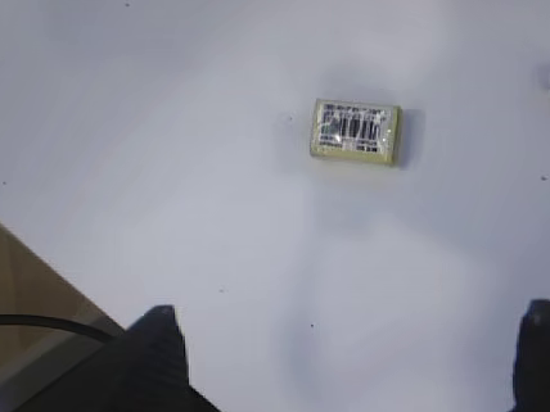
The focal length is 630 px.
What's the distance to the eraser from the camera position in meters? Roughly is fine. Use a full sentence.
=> The scene depth at the eraser is 0.23 m.
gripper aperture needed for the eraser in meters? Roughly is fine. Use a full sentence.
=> The estimated width of the eraser is 0.02 m.
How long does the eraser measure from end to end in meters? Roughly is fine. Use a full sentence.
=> The estimate for the length of the eraser is 0.03 m.
